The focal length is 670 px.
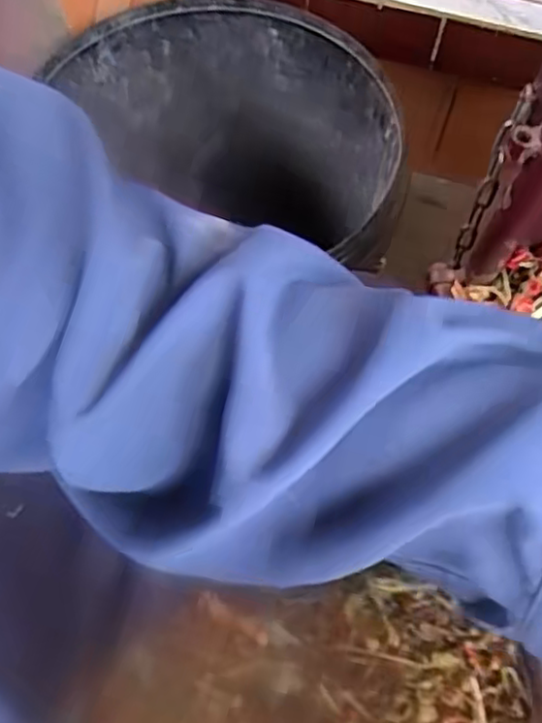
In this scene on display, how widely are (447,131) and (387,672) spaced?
101.1cm

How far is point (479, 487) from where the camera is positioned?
0.722 feet

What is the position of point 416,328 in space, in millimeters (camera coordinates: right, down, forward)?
(51, -12, 232)

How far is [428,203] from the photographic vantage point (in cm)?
92.2

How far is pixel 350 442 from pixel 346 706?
47.2 centimetres

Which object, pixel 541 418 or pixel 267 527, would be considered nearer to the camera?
pixel 541 418

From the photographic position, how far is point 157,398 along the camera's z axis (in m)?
0.26

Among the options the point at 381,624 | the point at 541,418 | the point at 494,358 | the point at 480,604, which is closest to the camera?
the point at 541,418

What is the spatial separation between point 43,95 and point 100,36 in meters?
0.37

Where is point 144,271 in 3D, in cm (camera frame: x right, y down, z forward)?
(-4.9, -3.6, 26.6)

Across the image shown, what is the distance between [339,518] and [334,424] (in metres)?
0.04

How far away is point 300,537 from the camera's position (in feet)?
0.88

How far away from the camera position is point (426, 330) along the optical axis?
9.08 inches

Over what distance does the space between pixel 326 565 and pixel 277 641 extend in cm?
43.9

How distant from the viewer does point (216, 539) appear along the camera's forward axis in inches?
11.13

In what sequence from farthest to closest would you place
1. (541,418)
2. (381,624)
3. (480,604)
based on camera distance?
(381,624) → (480,604) → (541,418)

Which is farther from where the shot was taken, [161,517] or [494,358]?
[161,517]

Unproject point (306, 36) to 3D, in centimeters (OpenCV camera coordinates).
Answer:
(3.1, -29.4, 57.1)

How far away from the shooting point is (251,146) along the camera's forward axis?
0.71 meters

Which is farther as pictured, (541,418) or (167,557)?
(167,557)

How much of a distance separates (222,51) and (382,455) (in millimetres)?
506

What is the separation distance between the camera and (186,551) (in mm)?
286

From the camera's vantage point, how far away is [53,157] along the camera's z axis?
240 millimetres
